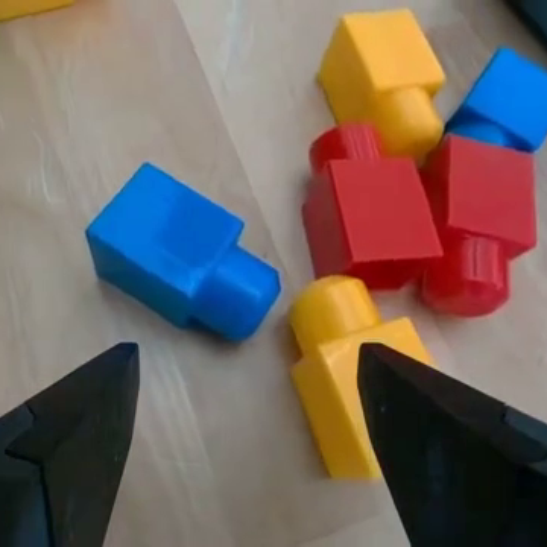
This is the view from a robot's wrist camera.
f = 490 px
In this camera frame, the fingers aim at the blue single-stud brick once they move up.
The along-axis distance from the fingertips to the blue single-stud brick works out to 0.044 m.
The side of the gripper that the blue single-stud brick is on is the left.
